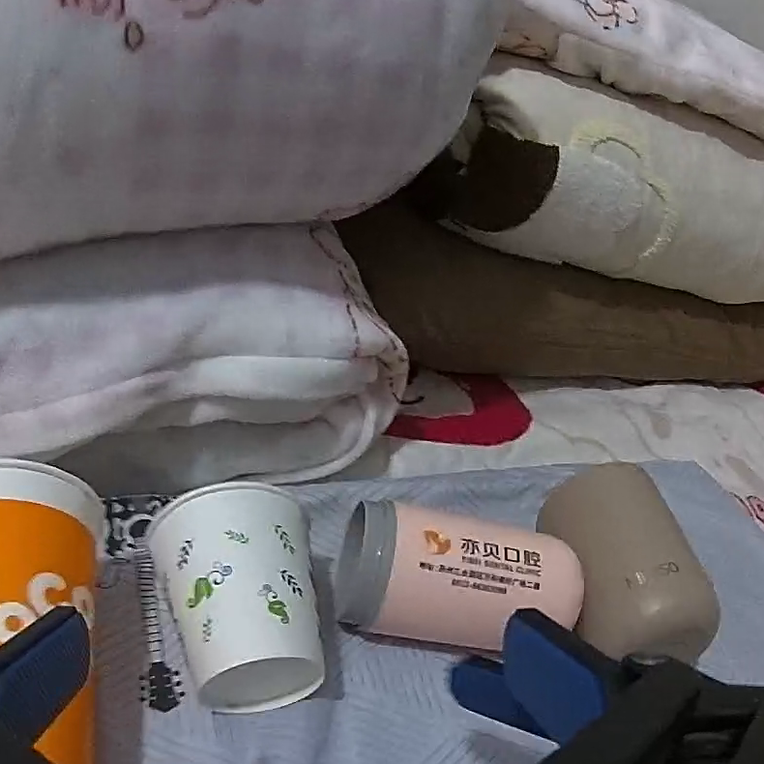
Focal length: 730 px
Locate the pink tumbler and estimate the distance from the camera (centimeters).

[465, 577], 30 cm

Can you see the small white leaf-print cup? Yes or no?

Yes

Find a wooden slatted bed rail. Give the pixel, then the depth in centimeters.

Not in frame

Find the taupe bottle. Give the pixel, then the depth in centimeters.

[639, 577], 31 cm

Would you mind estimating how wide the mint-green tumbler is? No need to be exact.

No mint-green tumbler in this image

